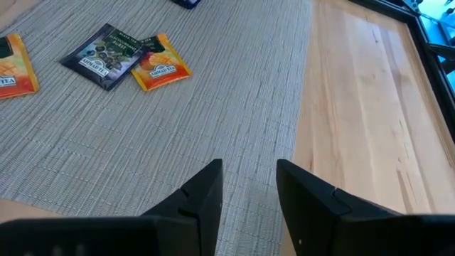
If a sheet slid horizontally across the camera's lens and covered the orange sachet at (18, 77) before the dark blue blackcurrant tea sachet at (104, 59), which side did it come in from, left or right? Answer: Left
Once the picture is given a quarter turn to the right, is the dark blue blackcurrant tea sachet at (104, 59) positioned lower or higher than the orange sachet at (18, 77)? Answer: Lower
